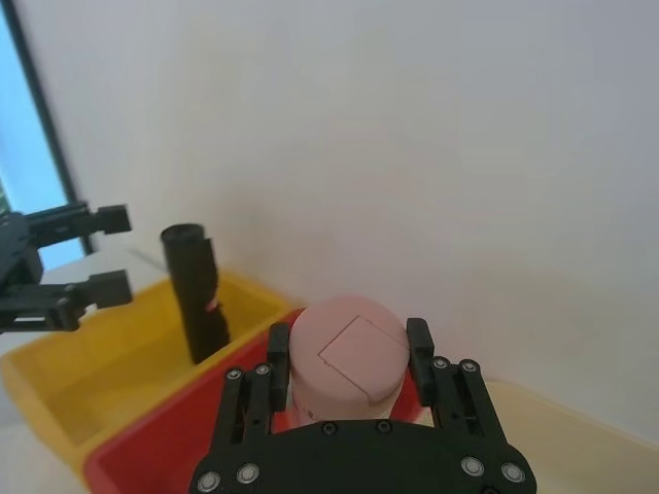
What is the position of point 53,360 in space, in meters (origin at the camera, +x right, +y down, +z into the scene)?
(-0.292, 0.121, 0.424)

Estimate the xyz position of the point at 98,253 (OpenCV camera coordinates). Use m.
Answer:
(-0.414, 0.013, 0.722)

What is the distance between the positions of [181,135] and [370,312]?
1.406ft

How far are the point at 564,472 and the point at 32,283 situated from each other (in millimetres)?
400

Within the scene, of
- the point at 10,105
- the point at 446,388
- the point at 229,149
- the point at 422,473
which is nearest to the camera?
the point at 422,473

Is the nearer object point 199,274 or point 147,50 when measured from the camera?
point 199,274

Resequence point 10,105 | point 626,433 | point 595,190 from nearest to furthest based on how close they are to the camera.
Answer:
point 595,190 < point 626,433 < point 10,105

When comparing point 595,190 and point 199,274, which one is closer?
point 595,190

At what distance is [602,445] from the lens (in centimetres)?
29.5

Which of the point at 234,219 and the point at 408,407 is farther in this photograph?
the point at 234,219

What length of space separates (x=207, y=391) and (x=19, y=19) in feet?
2.38

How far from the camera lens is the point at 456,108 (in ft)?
0.94

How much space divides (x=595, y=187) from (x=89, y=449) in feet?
1.30

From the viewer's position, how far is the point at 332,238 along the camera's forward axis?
0.41m

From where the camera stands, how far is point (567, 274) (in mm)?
281

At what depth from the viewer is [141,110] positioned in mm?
547

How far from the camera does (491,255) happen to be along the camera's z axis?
31.1cm

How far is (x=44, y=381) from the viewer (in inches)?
16.63

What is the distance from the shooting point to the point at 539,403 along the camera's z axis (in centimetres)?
31.7

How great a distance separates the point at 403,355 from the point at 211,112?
390 millimetres

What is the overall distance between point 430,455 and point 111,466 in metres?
0.30

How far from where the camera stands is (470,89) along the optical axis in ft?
0.91

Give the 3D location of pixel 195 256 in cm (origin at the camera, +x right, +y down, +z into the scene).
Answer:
(-13.2, 1.0, 39.7)
